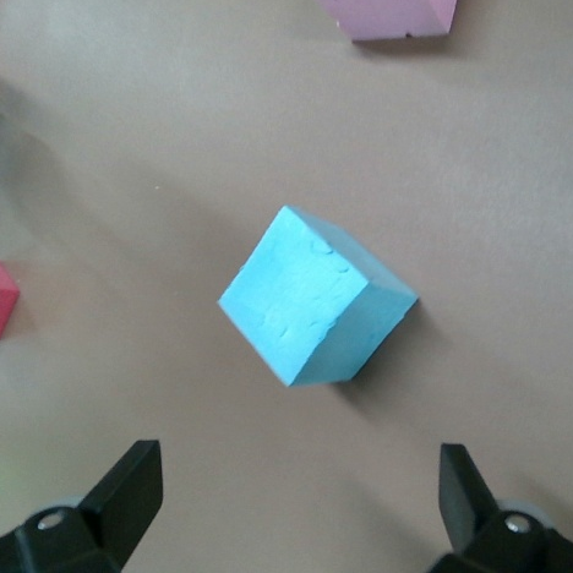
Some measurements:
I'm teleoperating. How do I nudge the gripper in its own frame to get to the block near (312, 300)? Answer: 0.0 inches to the right / 1.8 inches up / 2.2 inches forward
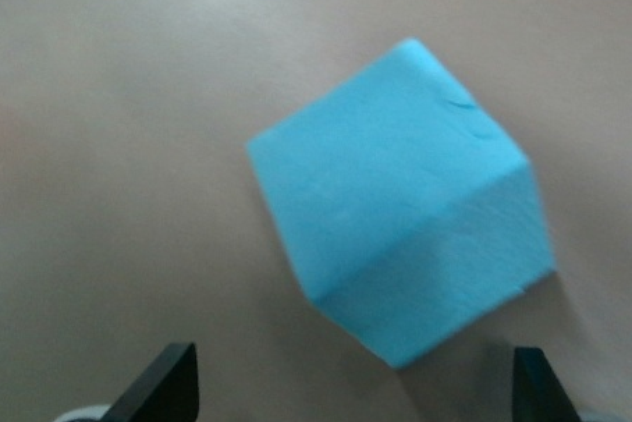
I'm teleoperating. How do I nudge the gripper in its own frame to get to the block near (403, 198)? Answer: 0.5 inches to the right / 2.1 inches up / 1.0 inches back
